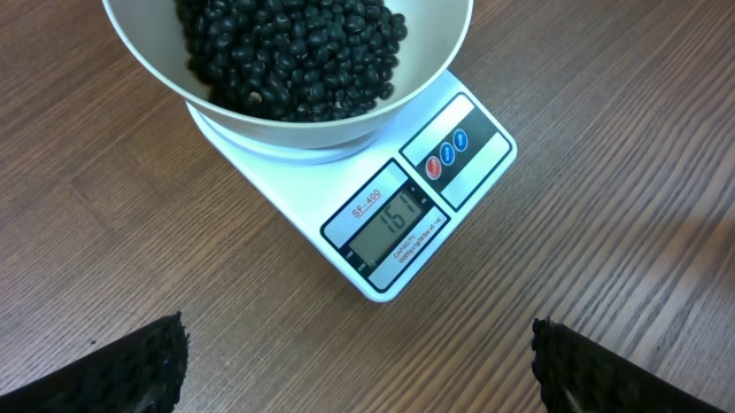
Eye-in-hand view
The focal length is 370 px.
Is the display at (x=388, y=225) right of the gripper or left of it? right
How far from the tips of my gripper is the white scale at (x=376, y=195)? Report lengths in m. 0.146m
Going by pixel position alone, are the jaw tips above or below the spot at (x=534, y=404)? above
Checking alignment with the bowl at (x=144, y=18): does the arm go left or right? left
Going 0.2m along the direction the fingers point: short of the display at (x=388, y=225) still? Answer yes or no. no
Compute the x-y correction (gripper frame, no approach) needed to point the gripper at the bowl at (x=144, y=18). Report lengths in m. left by 0.108m, up by 0.076m
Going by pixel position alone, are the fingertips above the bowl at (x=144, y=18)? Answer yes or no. no
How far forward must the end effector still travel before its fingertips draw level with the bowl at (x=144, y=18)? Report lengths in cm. 12.9cm
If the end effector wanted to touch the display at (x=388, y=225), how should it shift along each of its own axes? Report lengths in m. right by 0.013m, down by 0.041m, forward by 0.135m
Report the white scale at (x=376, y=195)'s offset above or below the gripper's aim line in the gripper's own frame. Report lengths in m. down by 0.025m
